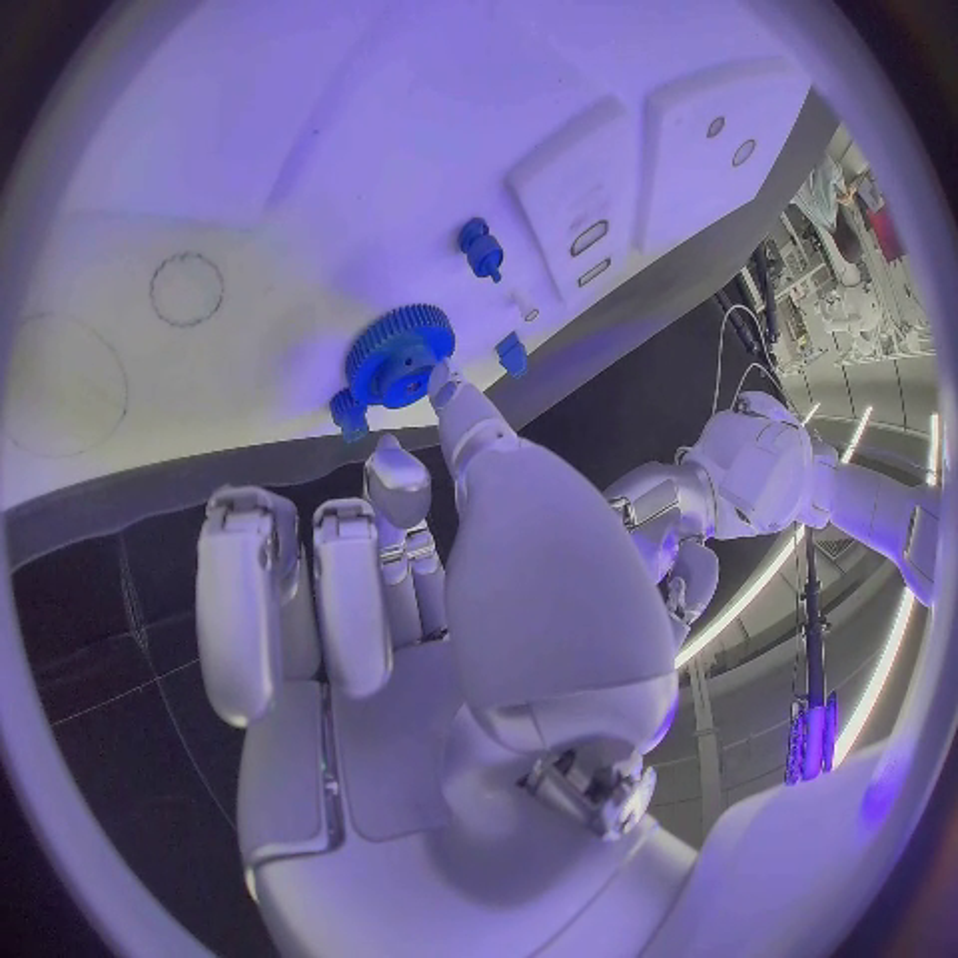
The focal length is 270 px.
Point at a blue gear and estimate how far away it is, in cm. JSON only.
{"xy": [390, 364], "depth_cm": 11.9}
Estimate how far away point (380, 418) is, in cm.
19.9
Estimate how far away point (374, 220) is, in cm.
6.8
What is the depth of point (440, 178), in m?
0.065
